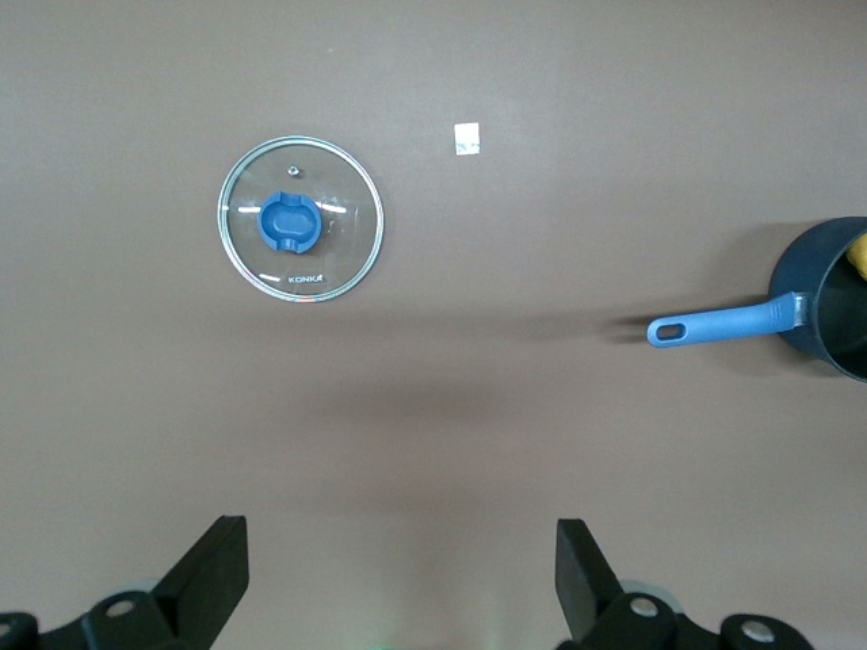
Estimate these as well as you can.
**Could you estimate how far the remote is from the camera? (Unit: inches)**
I can't tell, because I don't see any remote.

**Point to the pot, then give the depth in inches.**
829,305, 23.3 in

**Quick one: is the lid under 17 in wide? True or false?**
true

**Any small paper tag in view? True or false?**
true

